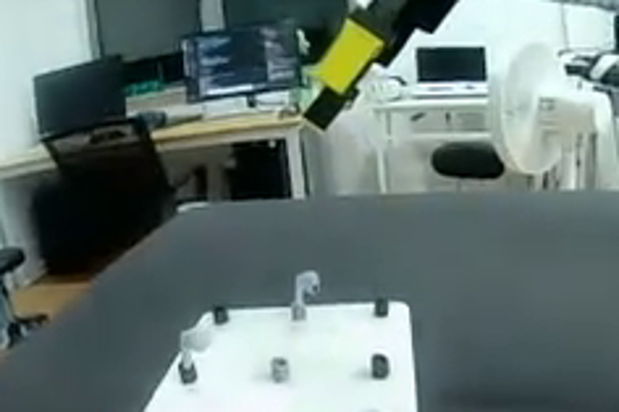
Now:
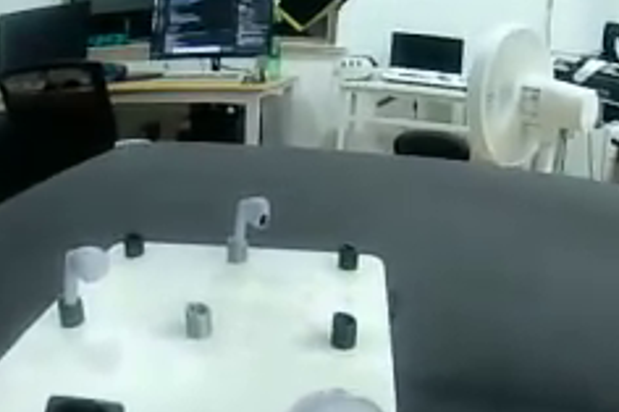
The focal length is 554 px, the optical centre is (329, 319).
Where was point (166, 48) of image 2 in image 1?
[201, 91]
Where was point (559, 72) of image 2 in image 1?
[579, 68]
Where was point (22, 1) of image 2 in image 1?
[53, 59]
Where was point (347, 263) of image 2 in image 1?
[381, 312]
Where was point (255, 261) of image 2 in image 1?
[313, 317]
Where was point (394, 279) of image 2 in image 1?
[419, 319]
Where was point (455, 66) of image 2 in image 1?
[480, 74]
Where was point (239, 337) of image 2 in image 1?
[309, 377]
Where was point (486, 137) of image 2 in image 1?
[511, 150]
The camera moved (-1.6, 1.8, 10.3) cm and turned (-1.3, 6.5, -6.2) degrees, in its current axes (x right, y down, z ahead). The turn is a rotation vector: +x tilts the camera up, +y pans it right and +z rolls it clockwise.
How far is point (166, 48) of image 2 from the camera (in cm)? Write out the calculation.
Match in image 1: (201, 91)
Lens distortion: too large to triangulate
Depth ≈ 230.2 cm
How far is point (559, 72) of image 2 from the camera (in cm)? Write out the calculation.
Match in image 1: (579, 68)
Lens distortion: too large to triangulate
Depth ≈ 160.1 cm
